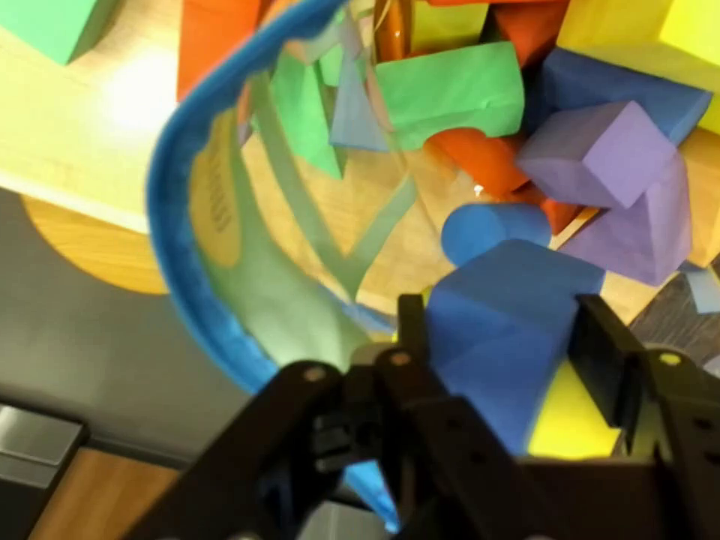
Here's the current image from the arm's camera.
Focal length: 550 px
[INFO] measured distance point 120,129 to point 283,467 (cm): 39.0
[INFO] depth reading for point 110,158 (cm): 43.7
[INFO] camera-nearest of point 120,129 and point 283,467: point 283,467
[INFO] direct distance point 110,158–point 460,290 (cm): 36.6
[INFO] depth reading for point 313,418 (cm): 10.7
